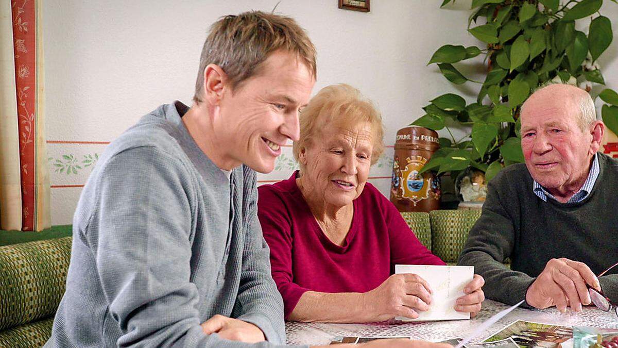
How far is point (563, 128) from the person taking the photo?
1.83 metres

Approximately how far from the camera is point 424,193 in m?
3.06

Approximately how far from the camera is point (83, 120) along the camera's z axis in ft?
8.13

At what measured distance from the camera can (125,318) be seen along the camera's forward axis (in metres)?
0.89

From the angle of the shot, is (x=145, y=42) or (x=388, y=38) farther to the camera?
(x=388, y=38)

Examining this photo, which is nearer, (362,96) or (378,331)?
(378,331)

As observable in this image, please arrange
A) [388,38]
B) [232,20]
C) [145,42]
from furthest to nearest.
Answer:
[388,38] → [145,42] → [232,20]

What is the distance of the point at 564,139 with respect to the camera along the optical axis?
1.83 meters

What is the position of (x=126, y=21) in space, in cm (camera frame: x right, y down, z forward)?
(-79, -65, 256)

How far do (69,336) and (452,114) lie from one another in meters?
2.65

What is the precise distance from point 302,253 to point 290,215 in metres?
0.12

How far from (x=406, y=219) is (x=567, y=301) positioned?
39.2 inches

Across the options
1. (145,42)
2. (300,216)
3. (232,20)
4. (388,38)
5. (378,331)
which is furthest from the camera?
(388,38)

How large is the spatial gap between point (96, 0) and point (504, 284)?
1963 millimetres

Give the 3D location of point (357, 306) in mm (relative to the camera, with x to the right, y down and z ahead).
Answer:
(115, 314, 1410)

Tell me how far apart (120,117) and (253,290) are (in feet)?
4.97

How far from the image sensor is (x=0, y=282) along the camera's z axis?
1.33m

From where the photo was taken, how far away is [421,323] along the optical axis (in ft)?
4.57

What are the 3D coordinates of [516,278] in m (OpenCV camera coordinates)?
(0.55, 0.28, 1.59)

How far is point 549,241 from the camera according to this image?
6.28 feet

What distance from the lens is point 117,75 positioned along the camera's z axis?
8.37 feet

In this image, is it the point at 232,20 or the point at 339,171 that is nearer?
the point at 232,20

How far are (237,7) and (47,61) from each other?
0.89 meters
